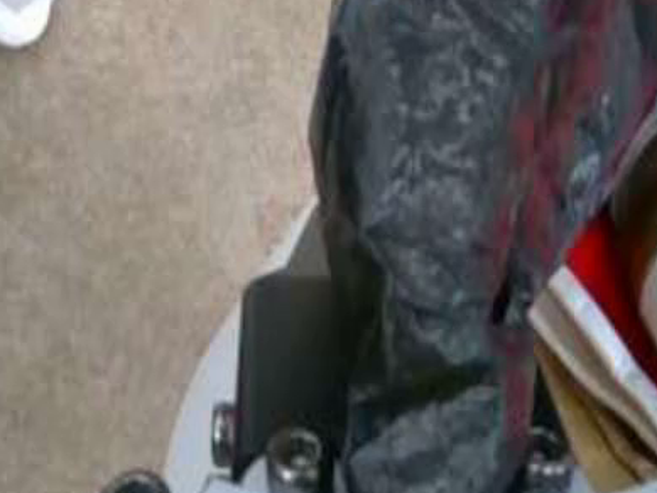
Q: i need the depth for the surface at x=34, y=19
Roughly is fine.
A: 460mm.
Q: I'd like the distance from the camera to the surface at x=164, y=357. Roughly is fine.
A: 428mm.
Q: Work out how far the surface at x=181, y=323 is from the camera's viewpoint. Roughly is fine.
A: 438mm.
Q: What is the distance between the camera and the surface at x=151, y=407? Roughly is fine.
A: 415mm.
Q: How far from the camera would you say the surface at x=171, y=321 is? Roughly is fine.
A: 436mm.
Q: Is the surface at x=86, y=159 less than 800mm out from the lens?
A: Yes.
